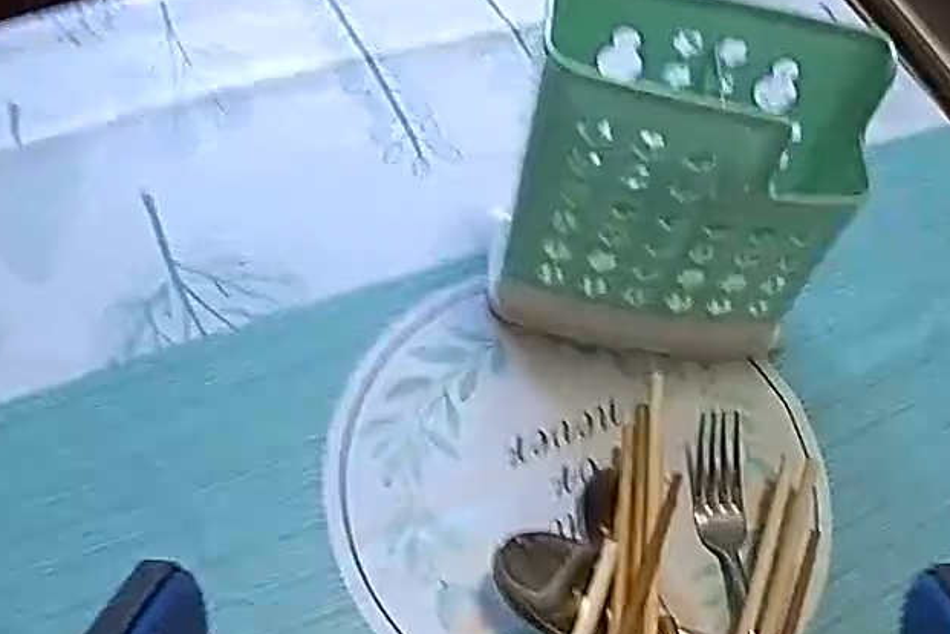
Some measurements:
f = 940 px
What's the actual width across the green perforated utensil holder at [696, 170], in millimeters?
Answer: approximately 119 millimeters
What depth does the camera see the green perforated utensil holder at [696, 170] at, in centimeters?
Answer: approximately 31.4 centimeters
